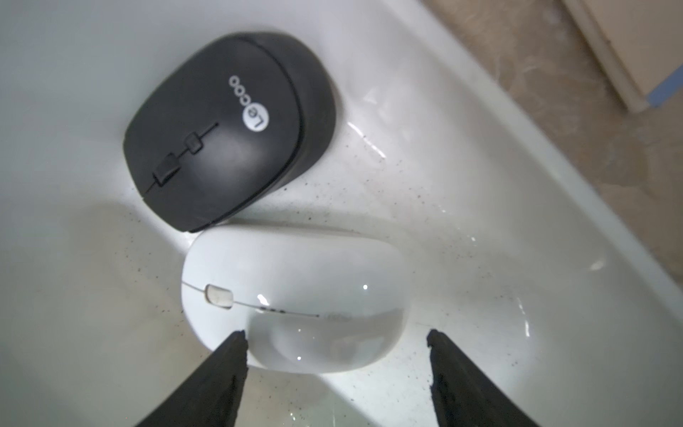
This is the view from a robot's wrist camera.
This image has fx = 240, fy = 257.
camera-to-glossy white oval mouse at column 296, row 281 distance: 10.2 centimetres
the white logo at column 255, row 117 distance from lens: 9.4 centimetres
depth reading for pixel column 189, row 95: 9.6 centimetres
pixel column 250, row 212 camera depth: 13.0 centimetres
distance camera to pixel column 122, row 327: 11.6 centimetres
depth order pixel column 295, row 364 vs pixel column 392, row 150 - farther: pixel column 392, row 150
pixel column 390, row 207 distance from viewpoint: 12.9 centimetres
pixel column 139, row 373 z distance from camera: 10.8 centimetres
